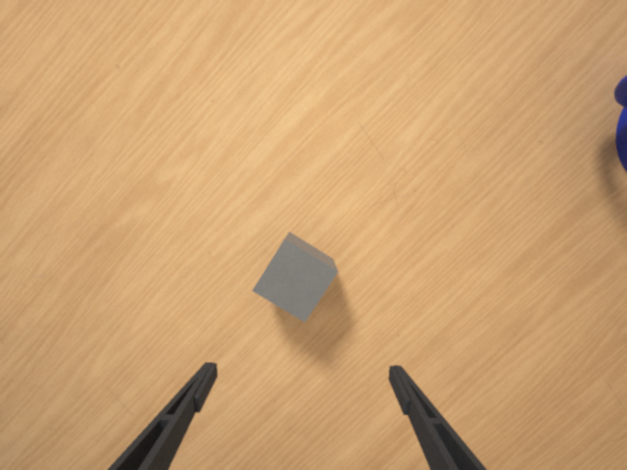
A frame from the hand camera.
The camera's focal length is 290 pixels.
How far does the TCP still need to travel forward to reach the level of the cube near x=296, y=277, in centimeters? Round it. 5 centimeters
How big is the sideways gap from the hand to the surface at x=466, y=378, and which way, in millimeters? right: 112 millimeters
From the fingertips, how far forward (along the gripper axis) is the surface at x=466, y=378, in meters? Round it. 0.08 meters
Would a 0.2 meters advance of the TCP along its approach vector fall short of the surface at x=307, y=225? nope
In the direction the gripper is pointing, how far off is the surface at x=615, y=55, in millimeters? 89 millimeters
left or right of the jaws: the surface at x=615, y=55 right
